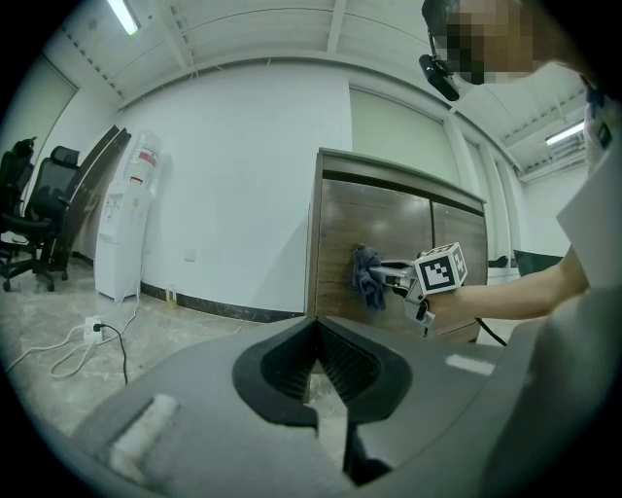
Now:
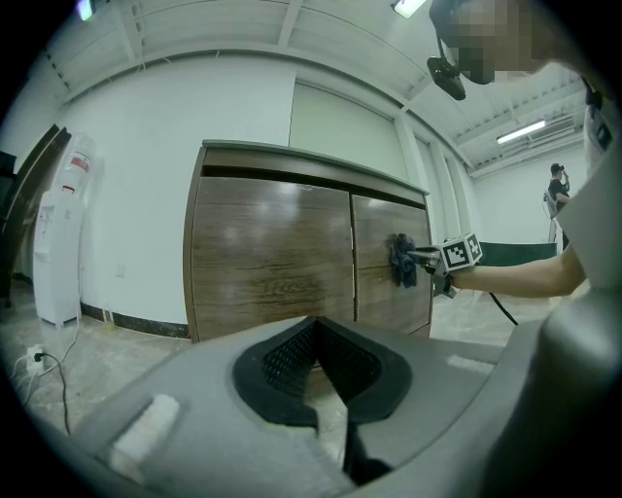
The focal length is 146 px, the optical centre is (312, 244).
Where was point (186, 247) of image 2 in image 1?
[313, 234]
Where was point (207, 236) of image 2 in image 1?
[331, 227]
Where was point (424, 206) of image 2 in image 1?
[482, 213]
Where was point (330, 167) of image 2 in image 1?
[415, 178]
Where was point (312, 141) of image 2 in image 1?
[370, 145]
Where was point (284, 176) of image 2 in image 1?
[383, 183]
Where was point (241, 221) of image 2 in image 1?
[357, 217]
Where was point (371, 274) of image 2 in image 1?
hidden
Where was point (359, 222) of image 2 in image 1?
[435, 224]
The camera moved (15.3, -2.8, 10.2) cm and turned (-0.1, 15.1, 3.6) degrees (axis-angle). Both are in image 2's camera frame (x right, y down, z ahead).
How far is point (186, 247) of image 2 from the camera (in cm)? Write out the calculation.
Match in image 1: (313, 234)
Lens distortion: too large to triangulate
Depth by eye ≈ 23.0 cm
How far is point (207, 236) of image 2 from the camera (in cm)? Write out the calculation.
Match in image 1: (331, 227)
Lens distortion: too large to triangulate
Depth by eye ≈ 24.7 cm
